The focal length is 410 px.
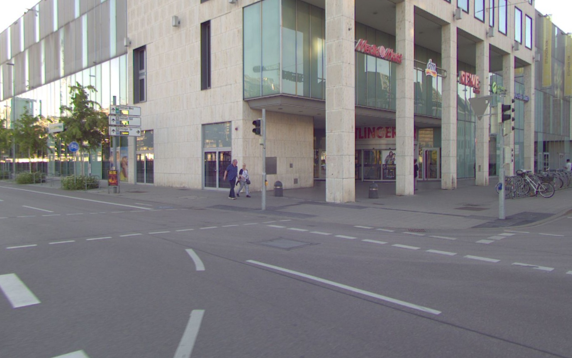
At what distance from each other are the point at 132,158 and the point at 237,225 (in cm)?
1984

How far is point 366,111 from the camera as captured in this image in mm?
24735

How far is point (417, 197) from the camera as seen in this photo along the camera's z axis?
19.2 meters

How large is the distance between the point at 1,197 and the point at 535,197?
2365 cm

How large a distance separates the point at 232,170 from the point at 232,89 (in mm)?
4960

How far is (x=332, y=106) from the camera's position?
17.2 m

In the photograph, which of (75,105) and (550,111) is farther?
(550,111)

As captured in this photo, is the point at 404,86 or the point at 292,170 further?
the point at 292,170

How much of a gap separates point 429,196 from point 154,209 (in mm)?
12123

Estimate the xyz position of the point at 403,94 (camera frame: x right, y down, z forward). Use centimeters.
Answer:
(569, -397, 2059)

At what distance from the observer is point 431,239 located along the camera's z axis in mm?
9047

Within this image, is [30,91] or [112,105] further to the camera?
[30,91]

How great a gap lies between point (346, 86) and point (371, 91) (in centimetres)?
789

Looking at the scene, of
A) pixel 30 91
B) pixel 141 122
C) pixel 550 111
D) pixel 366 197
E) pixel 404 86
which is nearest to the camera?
pixel 366 197

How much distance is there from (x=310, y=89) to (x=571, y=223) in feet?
39.0

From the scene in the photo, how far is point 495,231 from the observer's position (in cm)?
1029

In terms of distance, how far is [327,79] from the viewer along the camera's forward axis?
17.3m

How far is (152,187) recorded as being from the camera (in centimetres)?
2383

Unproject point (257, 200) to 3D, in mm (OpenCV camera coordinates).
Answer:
(-1184, 866, 16997)

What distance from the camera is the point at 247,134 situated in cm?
2075

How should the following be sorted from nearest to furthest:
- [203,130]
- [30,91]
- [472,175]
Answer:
[203,130] < [472,175] < [30,91]

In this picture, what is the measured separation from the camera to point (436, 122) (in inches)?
1271

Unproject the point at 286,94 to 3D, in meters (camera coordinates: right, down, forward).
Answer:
(-0.01, -3.84, 19.30)
